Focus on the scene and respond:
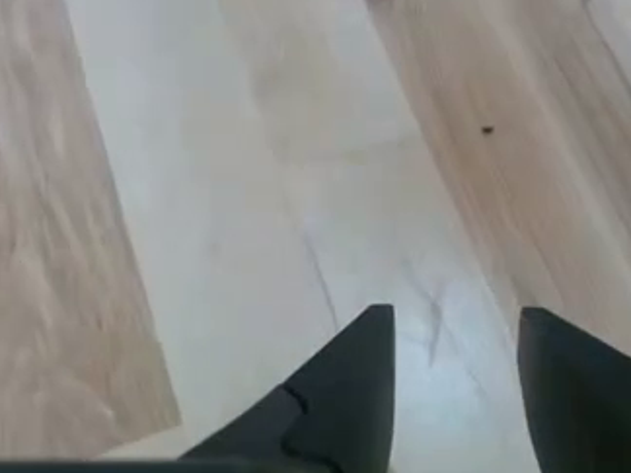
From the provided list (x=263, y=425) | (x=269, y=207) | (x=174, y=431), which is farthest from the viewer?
(x=269, y=207)

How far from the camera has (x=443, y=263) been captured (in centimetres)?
17.2

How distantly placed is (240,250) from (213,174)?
2.3cm

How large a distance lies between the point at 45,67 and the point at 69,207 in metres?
0.044

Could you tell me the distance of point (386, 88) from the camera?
0.624 feet

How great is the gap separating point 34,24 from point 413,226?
12.3cm

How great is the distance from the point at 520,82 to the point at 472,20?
0.027 meters

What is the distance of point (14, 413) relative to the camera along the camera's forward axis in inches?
6.13

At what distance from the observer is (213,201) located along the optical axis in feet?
0.575

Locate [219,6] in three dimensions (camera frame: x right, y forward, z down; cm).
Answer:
(-2.9, 19.7, -7.0)

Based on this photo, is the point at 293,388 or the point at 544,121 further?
the point at 544,121

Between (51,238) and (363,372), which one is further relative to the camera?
(51,238)

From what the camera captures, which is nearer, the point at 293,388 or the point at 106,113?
the point at 293,388

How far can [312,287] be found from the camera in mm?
169

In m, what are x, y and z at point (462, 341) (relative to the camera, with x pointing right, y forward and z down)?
(0.039, 0.165, 0.028)

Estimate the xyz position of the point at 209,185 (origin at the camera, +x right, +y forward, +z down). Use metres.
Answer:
(-0.028, 0.177, -0.014)

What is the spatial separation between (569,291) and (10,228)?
0.488 feet

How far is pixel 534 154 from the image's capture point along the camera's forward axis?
186 millimetres

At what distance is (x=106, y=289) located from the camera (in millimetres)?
166

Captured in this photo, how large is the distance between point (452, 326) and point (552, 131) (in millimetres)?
71

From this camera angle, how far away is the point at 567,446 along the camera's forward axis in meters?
0.080

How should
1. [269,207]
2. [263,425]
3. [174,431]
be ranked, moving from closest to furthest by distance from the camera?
1. [263,425]
2. [174,431]
3. [269,207]

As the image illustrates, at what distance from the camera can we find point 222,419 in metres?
0.157
